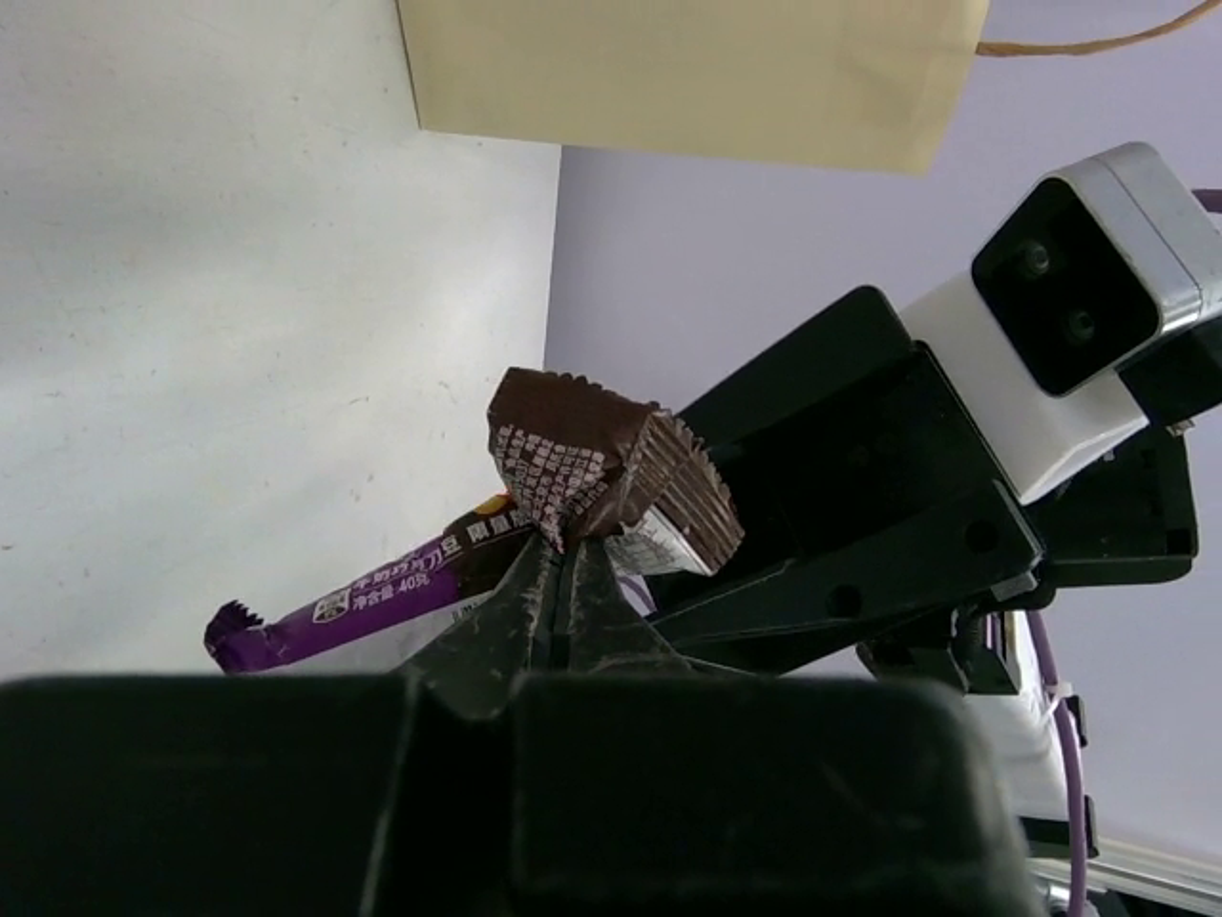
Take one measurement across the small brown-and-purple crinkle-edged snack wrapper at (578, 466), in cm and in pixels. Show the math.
True size ≈ 5.7 cm
Edge pixels: (491, 435), (737, 524)
Size in pixels = √((737 - 491)² + (524 - 435)²) = 262 px
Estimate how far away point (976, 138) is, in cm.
66.0
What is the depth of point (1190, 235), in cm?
14.7
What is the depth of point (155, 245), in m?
0.254
